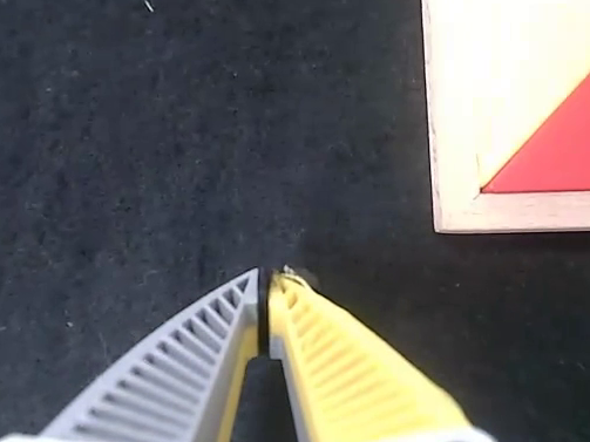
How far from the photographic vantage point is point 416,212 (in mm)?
143

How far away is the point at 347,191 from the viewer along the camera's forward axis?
0.14 m

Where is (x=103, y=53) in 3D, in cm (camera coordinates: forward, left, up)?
(14.7, 5.3, 4.6)

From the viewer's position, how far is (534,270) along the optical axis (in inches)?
5.50

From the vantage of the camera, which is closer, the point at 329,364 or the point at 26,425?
the point at 329,364

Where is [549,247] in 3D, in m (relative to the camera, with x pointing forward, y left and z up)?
(0.140, -0.066, -0.007)

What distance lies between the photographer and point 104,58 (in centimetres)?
14.6

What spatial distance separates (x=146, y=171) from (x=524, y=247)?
10.2cm

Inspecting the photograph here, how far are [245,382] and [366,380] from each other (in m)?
0.05

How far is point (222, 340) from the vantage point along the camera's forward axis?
103mm

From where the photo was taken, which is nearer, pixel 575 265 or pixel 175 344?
pixel 175 344

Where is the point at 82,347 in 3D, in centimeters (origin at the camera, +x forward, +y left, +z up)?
(13.9, 5.5, -3.3)

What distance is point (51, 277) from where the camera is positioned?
0.14 m

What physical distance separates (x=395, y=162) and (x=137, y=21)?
0.08m

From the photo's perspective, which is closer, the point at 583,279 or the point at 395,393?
the point at 395,393

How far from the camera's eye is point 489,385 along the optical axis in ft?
0.45

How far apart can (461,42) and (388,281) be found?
0.219 feet

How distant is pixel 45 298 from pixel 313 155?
80mm

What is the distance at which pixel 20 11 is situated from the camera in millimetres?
152

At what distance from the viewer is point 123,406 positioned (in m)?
0.09
